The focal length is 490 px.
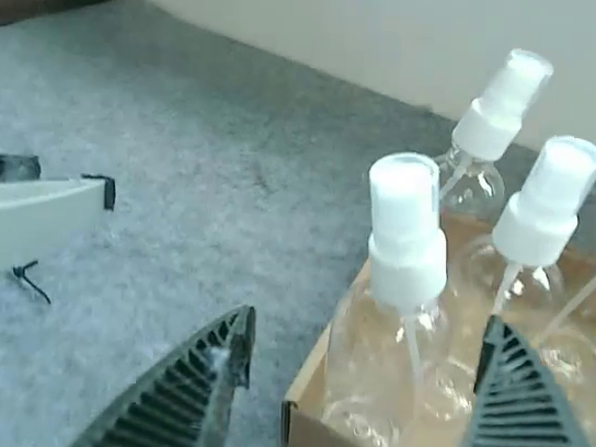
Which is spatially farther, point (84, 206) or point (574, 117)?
point (574, 117)

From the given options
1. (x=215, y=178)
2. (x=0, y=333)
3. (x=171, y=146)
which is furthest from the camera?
(x=171, y=146)

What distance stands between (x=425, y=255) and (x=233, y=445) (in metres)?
0.13

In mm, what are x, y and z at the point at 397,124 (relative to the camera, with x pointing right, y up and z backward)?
(88, 88, -436)

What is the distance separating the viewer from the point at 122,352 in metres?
0.25

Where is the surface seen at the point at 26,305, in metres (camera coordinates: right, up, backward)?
(-0.146, -0.044, -0.270)

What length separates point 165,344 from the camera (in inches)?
9.98

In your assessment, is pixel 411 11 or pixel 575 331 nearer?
pixel 575 331

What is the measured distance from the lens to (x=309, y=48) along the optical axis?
20.21 inches

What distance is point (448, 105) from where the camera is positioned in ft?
1.47

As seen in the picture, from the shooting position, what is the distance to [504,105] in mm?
193

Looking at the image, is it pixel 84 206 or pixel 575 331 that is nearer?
pixel 84 206

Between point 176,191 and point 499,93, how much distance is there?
9.01 inches

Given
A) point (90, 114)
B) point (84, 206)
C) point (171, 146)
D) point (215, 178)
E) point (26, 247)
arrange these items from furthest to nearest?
point (90, 114) → point (171, 146) → point (215, 178) → point (84, 206) → point (26, 247)

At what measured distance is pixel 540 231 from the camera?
0.15m

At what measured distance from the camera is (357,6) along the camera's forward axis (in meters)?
0.46

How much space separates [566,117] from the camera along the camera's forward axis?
391 mm

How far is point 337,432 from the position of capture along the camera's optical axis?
18.5cm

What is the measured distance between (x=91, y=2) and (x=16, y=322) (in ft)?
1.69

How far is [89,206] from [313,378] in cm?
10.7

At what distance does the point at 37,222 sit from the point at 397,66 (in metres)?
0.39

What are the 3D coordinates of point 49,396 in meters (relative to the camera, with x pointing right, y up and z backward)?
(-0.115, -0.080, -0.231)

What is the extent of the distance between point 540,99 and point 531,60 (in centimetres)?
23.9
